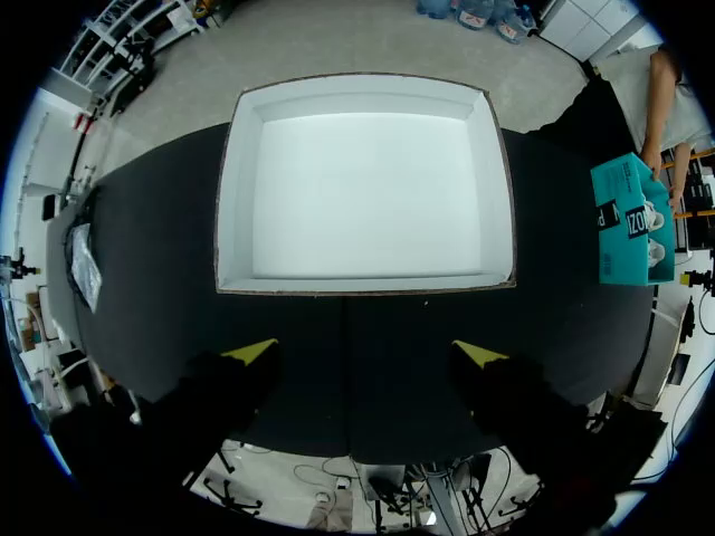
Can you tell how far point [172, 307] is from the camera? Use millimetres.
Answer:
361
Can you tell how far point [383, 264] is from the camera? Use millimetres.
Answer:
349
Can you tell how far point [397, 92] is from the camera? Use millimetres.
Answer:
273
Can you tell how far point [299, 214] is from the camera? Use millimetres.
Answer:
350
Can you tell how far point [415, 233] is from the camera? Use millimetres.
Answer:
348
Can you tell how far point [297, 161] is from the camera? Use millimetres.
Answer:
347
